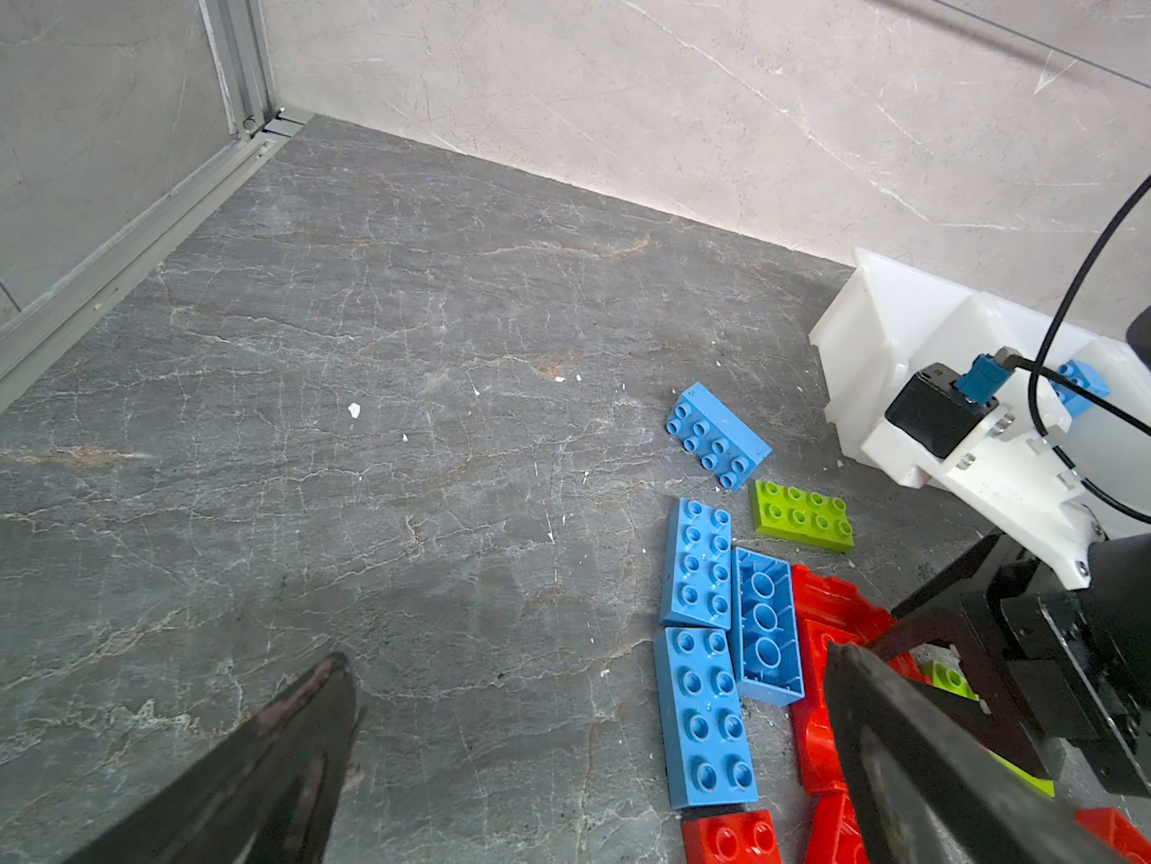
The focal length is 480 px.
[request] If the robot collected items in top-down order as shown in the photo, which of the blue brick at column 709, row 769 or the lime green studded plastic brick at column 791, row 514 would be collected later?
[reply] The blue brick
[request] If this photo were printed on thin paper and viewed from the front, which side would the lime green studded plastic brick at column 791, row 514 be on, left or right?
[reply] Right
